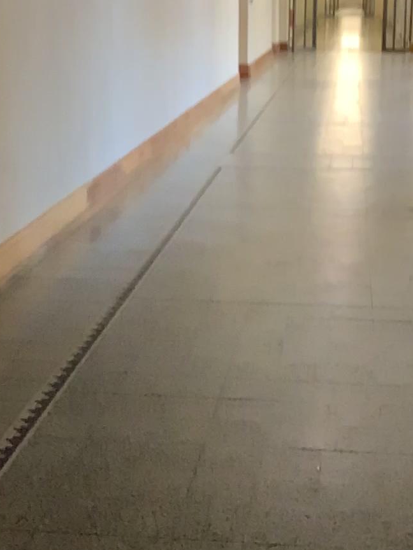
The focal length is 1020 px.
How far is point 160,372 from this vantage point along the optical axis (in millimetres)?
4193

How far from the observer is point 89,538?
295 centimetres

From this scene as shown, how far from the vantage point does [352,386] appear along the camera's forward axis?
4038mm

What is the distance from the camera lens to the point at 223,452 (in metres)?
3.48

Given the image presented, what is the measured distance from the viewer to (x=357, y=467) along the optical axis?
3.37 meters

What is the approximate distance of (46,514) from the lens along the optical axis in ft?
10.1
